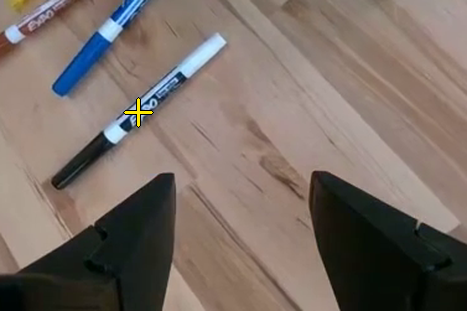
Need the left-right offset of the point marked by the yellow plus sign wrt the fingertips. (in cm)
5.2 left

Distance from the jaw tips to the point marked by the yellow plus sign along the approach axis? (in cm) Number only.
12.5

